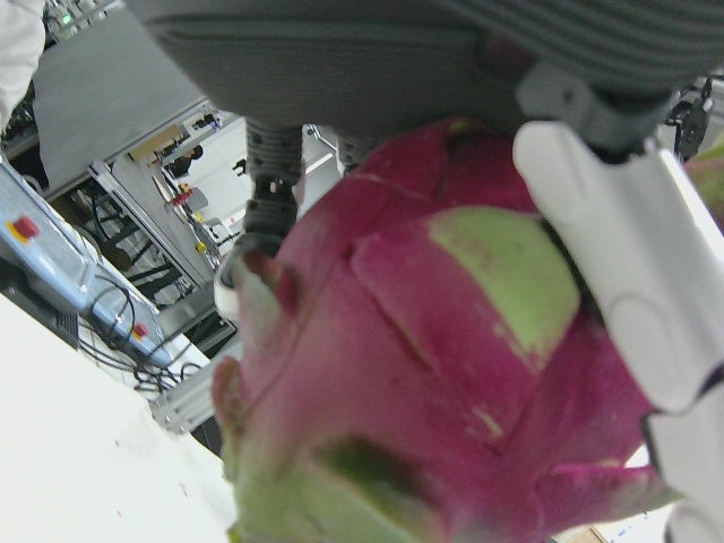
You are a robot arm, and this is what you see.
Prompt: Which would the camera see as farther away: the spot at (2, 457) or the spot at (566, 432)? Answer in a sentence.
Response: Ranking the spot at (2, 457) and the spot at (566, 432) by depth, the farther comes out as the spot at (2, 457).

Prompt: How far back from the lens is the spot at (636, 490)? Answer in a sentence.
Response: Looking through the camera, the spot at (636, 490) is about 95 mm away.

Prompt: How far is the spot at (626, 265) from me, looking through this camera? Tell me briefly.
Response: The depth at the spot at (626, 265) is 70 mm.

